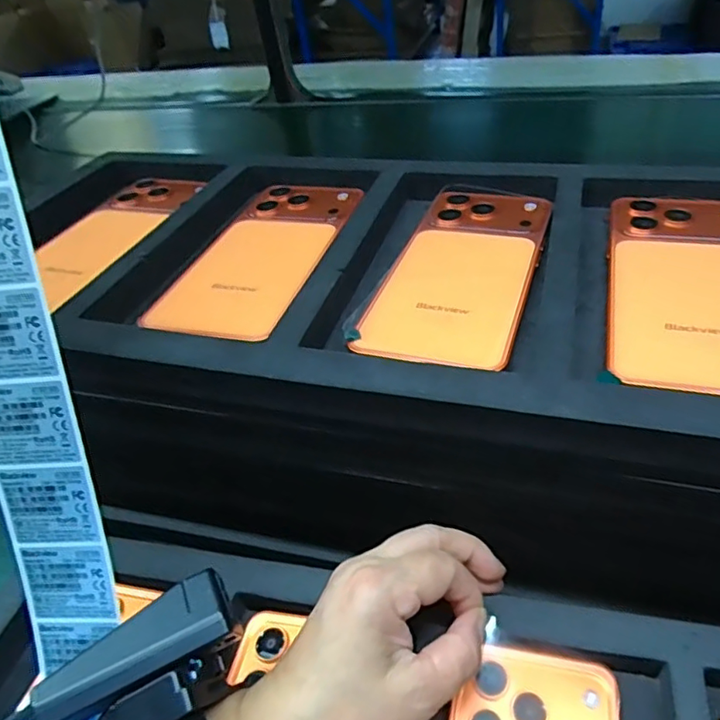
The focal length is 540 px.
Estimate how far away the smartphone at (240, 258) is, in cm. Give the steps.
Edges: (138, 324), (363, 192)
Actual span across the line of sight ~ 15.5 cm
Span in pixels = sqrt((363 - 138)**2 + (324 - 192)**2) = 261 px
Depth = focal length * actual span / span in pixels = 540 * 15.5 / 261 = 32.1 cm
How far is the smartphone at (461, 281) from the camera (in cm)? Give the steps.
Edges: (474, 191), (422, 363)
Actual span across the line of sight ~ 9.7 cm
Span in pixels = sqrt((474 - 422)**2 + (363 - 191)**2) = 180 px
Depth = focal length * actual span / span in pixels = 540 * 9.7 / 180 = 29.1 cm
